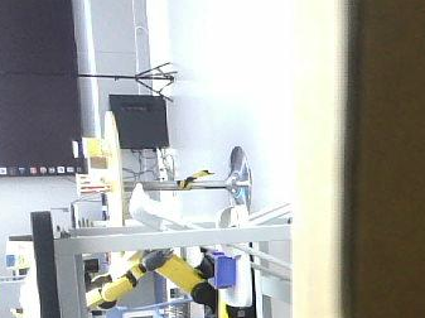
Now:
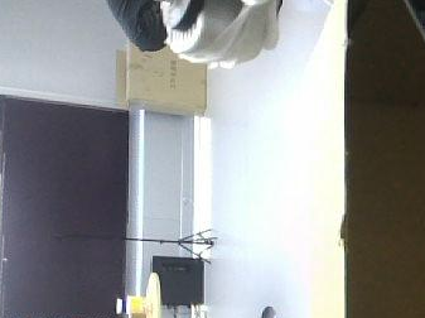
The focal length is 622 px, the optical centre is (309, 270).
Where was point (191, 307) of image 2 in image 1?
[156, 150]
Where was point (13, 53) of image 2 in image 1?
out of view
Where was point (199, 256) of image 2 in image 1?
[160, 94]
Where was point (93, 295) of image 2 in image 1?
[51, 140]
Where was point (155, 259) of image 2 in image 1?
[112, 98]
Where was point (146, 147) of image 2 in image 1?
out of view
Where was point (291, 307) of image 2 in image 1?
[261, 146]
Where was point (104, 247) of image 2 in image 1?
[54, 86]
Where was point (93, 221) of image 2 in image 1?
[39, 56]
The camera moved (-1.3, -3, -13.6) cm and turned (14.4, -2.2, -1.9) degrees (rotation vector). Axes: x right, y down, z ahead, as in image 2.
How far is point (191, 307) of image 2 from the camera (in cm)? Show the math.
Match in image 1: (156, 150)
Lens distortion: small
Corrected for the turn = (156, 150) rotated by (-14.4, 2.2, 1.9) degrees = (185, 304)
Disparity in x = 185 - 191 = -6 px, too small to triangulate
Depth ~ 563.5 cm
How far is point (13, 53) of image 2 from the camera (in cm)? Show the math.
Match in image 1: out of view, so can't triangulate
Depth ~ 529.3 cm
